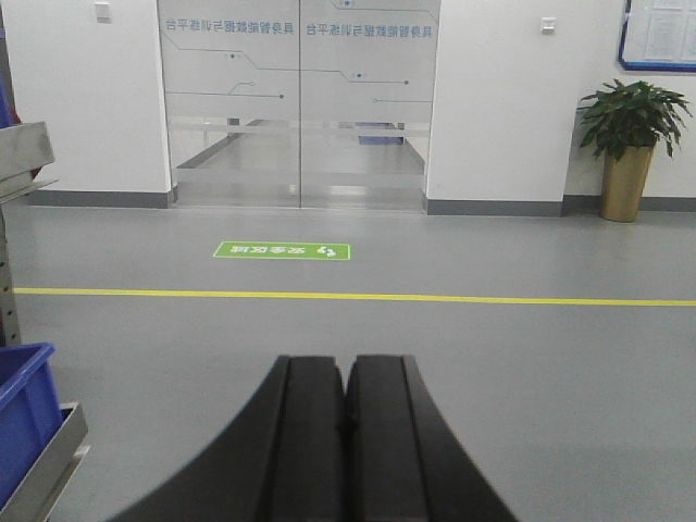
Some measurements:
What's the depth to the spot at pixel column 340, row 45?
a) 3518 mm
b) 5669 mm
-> a
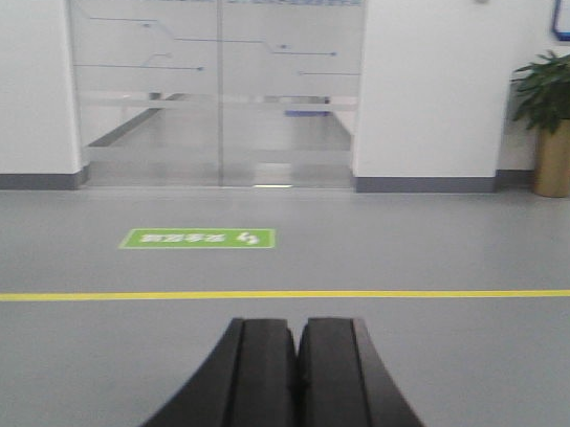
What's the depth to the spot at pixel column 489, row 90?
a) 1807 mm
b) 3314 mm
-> b
